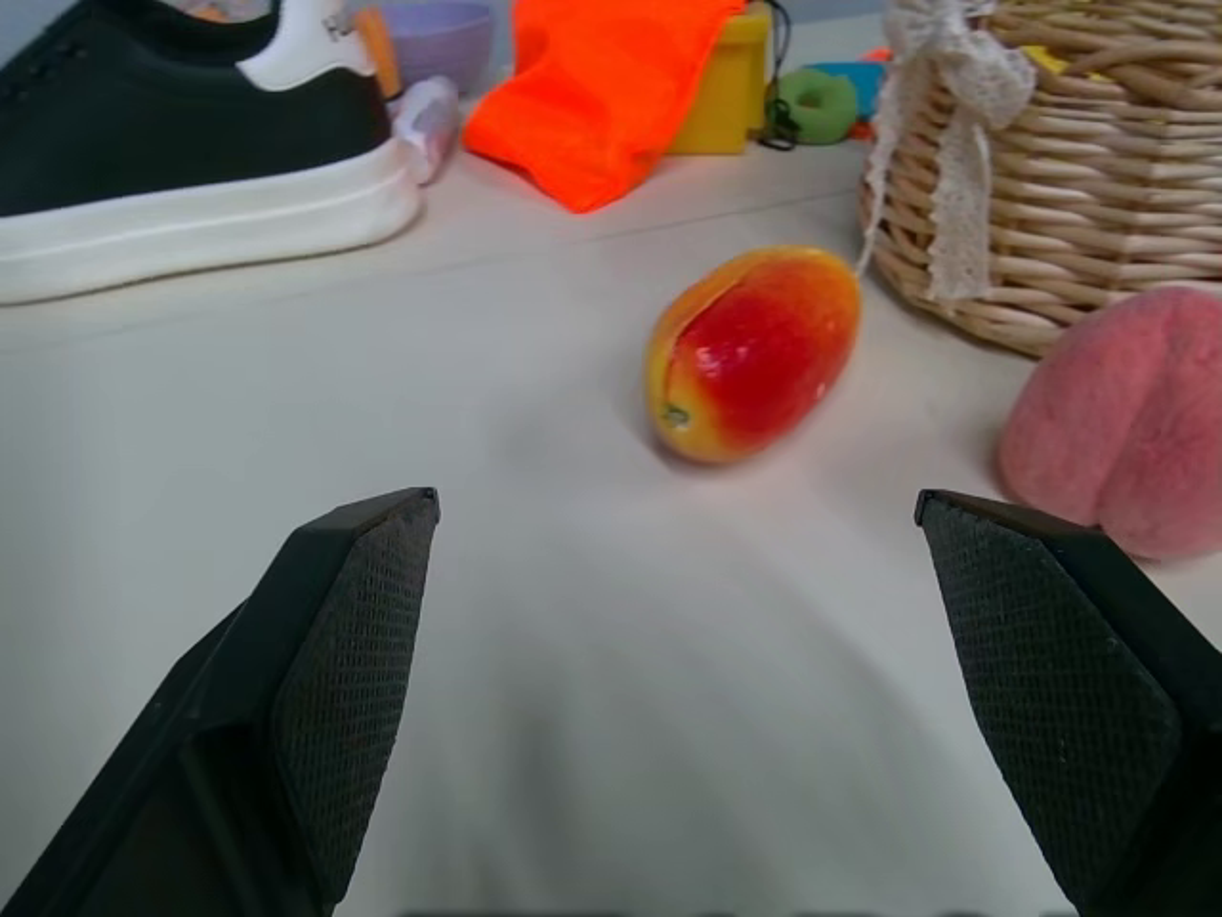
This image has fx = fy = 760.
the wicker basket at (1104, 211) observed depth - 9.1 inches
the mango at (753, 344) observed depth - 8.2 inches
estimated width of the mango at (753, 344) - 2.0 inches
